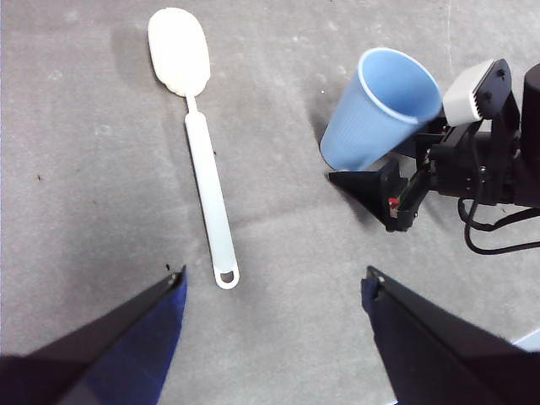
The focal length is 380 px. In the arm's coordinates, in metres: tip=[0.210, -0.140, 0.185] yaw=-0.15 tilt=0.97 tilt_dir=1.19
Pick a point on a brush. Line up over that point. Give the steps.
Brush: at (207, 194)
Going straight down, the gripper lands at: (200, 370)
Gap right in the image ≈ -0.011 m
Gap up in the image ≈ 0.133 m
Image right, in the arm's axes = (cos(yaw), sin(yaw)) = (cos(-0.15), sin(-0.15)) = (0.989, -0.149)
Image up, in the arm's axes = (-sin(yaw), cos(yaw)) = (0.149, 0.989)
Move = gap right * image right + gap up * image up = -0.011 * (0.989, -0.149) + 0.133 * (0.149, 0.989) = (0.009, 0.133) m
Target = tip + move = (0.210, -0.140) + (0.009, 0.133) = (0.219, -0.007) m
Distance to move = sqrt(0.009^2 + 0.133^2) = 0.133 m
Lined up already (within 0.02 m)? 0.133 >= 0.02, so no
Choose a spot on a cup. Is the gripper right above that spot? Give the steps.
Cup: at (379, 109)
Going straight down, the gripper lands at: (200, 370)
Gap right in the image ≈ 0.110 m
Gap up in the image ≈ 0.182 m
Image right, in the arm's axes = (cos(yaw), sin(yaw)) = (cos(-0.15), sin(-0.15)) = (0.989, -0.149)
Image up, in the arm's axes = (-sin(yaw), cos(yaw)) = (0.149, 0.989)
Move = gap right * image right + gap up * image up = 0.110 * (0.989, -0.149) + 0.182 * (0.149, 0.989) = (0.136, 0.164) m
Target = tip + move = (0.210, -0.140) + (0.136, 0.164) = (0.346, 0.024) m
Distance to move = sqrt(0.136^2 + 0.164^2) = 0.213 m
Lined up (within 0.02 m)? 0.213 >= 0.02, so no
